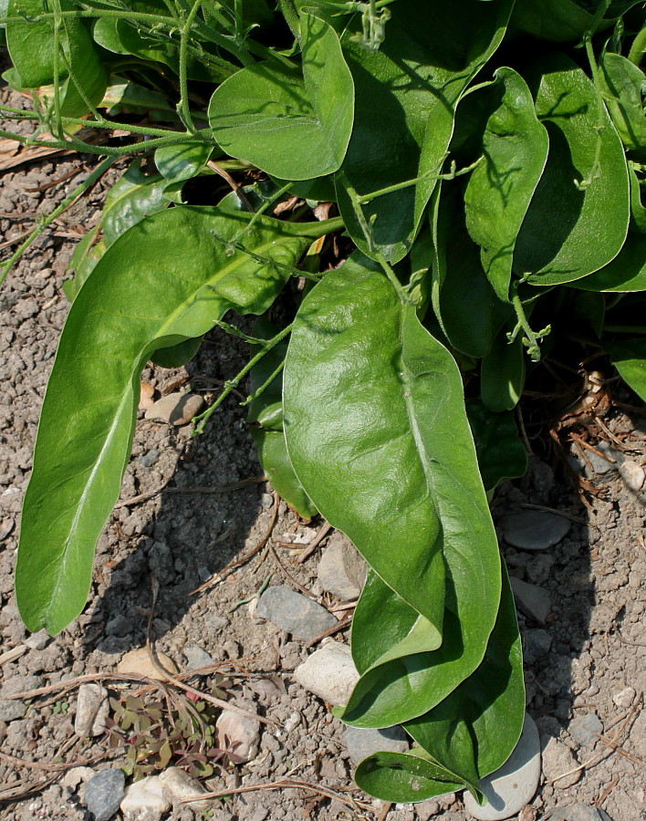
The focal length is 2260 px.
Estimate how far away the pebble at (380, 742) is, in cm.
110.0
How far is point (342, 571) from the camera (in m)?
1.132
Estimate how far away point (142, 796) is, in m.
1.091
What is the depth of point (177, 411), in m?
1.165
